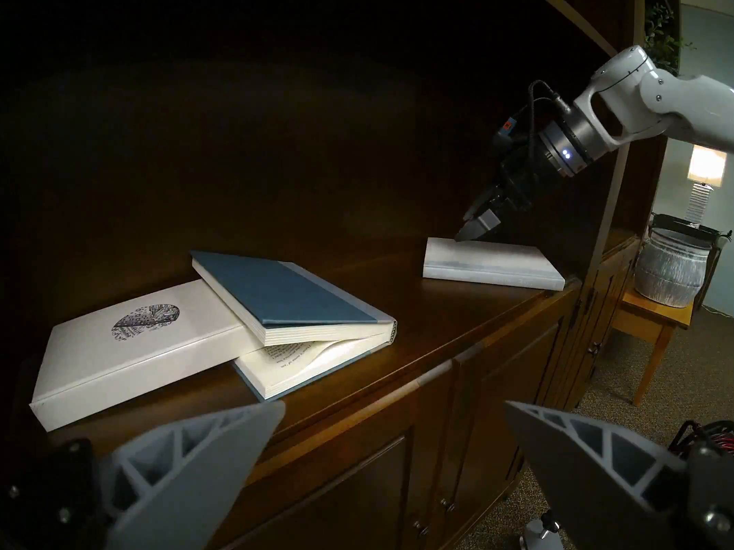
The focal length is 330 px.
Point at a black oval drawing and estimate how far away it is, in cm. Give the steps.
Position in the image: (148, 318)
Edge pixels: (111, 330), (178, 307)
Apparent span = √((178 - 111)² + (330 - 307)²) = 71 px
True span ≈ 7.4 cm
Depth = focal length · true span / apparent span = 330 · 7.4 / 71 = 34.4 cm
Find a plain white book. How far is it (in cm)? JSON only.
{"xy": [108, 356], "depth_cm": 27.4}
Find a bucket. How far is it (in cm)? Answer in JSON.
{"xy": [671, 264], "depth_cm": 117.0}
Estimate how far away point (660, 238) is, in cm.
121.6
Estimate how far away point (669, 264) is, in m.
1.177
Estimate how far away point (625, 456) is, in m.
0.068
